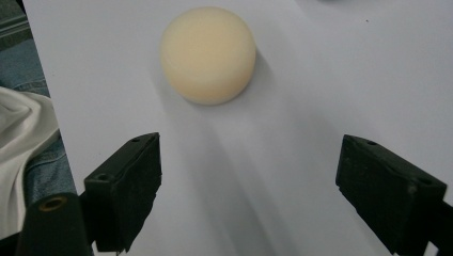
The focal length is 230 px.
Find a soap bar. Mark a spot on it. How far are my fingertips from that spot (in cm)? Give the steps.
Where the fingertips would meet: at (244, 141), depth ≈ 11.2 cm
Soap bar: at (208, 48), depth ≈ 15.1 cm
Ahead = object depth − fingertip depth = 15.1 − 11.2 = 3.9 cm
Right of the fingertips ≈ -2.0 cm
Down from the fingertips ≈ -5.8 cm
Total distance = √(ahead² + right² + down²) = √(3.9² + (-2.0)² + (-5.8)²) = 7.3 cm
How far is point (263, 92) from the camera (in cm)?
17.7
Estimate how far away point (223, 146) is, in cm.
16.6
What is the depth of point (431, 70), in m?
0.176
